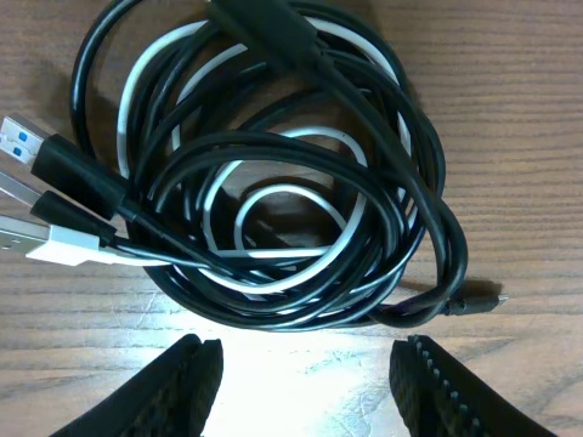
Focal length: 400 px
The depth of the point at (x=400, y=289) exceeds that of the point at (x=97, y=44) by 4.0 cm.
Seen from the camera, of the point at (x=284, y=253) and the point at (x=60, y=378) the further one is the point at (x=60, y=378).
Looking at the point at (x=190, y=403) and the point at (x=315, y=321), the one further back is the point at (x=315, y=321).
